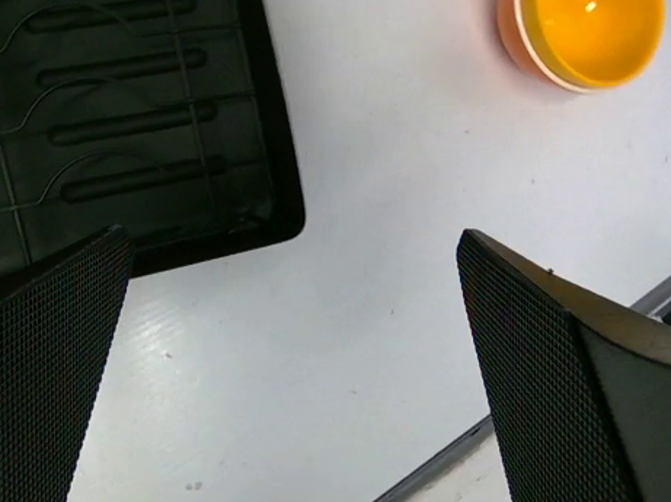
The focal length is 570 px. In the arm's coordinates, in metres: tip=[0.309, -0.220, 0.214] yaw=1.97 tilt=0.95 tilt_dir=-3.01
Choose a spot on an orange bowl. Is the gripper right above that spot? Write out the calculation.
Orange bowl: at (588, 0)
Where the gripper would land: (193, 206)
Offset right in the picture ~ 0.271 m
Offset up in the picture ~ 0.146 m
Picture right, in the arm's axes = (cos(yaw), sin(yaw)) = (cos(1.97), sin(1.97)) = (-0.389, 0.921)
Picture up, in the arm's axes = (-sin(yaw), cos(yaw)) = (-0.921, -0.389)
Move = offset right * picture right + offset up * picture up = 0.271 * (-0.389, 0.921) + 0.146 * (-0.921, -0.389) = (-0.240, 0.193) m
Target = tip + move = (0.309, -0.220) + (-0.240, 0.193) = (0.069, -0.027) m
Distance to move = sqrt((-0.240)**2 + 0.193**2) = 0.308 m
Lined up (within 0.02 m)? 0.308 >= 0.02, so no
